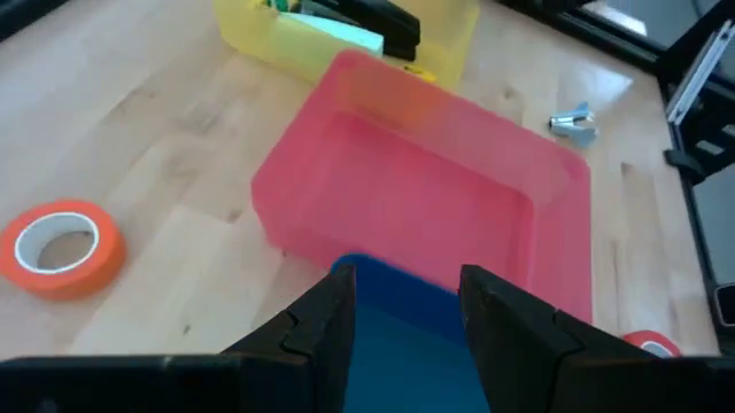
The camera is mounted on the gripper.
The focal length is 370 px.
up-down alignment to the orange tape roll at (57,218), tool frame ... Down by 1.3 inches.
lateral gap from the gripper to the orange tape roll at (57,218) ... Left by 8.5 inches.
